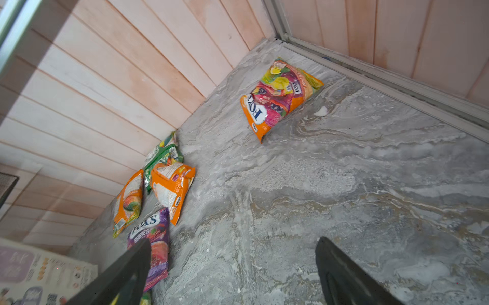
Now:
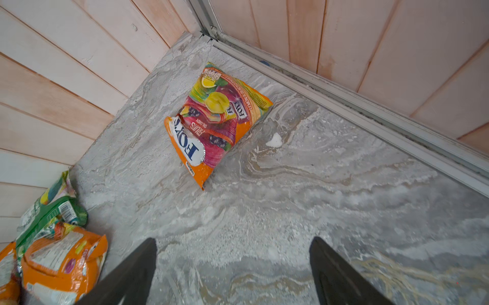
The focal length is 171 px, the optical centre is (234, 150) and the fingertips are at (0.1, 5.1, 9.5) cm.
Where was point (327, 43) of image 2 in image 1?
[380, 36]
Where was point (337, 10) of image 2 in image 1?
[385, 9]
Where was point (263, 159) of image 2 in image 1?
[309, 124]
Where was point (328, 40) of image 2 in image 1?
[381, 33]
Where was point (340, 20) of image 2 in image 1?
[388, 17]
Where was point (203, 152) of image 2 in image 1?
[265, 114]
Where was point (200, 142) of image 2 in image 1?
[264, 107]
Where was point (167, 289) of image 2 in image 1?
[228, 202]
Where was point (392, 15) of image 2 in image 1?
[427, 8]
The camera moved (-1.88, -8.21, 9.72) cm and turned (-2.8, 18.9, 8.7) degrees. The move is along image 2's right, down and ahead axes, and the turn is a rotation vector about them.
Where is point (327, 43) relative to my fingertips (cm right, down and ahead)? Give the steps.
Match in image 1: (380, 36)
Lens distortion: small
Without the rotation = (380, 36) rotated by (2.8, -18.9, -8.7) degrees = (289, 31)
Parallax in x = 289 - 327 = -38 px
Pixels from centre = 289 - 234 = 55 px
Depth = (focal length · move right - pixels from centre · move ahead) / parallax = (171 · (-1.88) - 55 · 9.72) / (-38) = (-321.48 - 534.6) / (-38) = -856.08 / (-38) = 22.5 cm
Right of the camera ≈ 12.3 cm
Down from the camera ≈ -13.2 cm
Offset = (right, down, depth) - fingertips = (12.3, -13.2, 22.5) - (0.1, 5.1, 9.5) = (12.2, -18.3, 13.0) cm
Between the fingers? no
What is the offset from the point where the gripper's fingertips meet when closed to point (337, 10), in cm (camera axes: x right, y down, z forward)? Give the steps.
Match in image 1: (385, 9)
Lens distortion: small
Without the rotation = (385, 9) rotated by (2.8, -18.9, -8.7) degrees = (290, 7)
Parallax in x = 290 - 337 = -47 px
Pixels from centre = 290 - 234 = 56 px
Depth = (focal length · move right - pixels from centre · move ahead) / parallax = (171 · (-1.88) - 56 · 9.72) / (-47) = (-321.48 - 544.32) / (-47) = -865.8 / (-47) = 18.4 cm
Right of the camera ≈ 11.2 cm
Down from the camera ≈ -14.1 cm
Offset = (right, down, depth) - fingertips = (11.2, -14.1, 18.4) - (0.1, 5.1, 9.5) = (11.1, -19.2, 8.9) cm
Between the fingers? no
